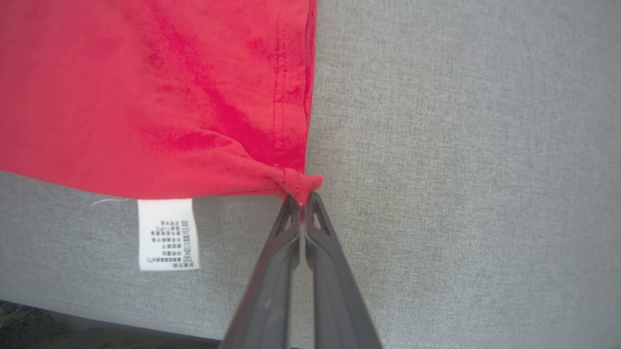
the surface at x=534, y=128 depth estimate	6 inches
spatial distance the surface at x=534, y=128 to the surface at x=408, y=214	4 inches
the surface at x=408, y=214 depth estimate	6 inches
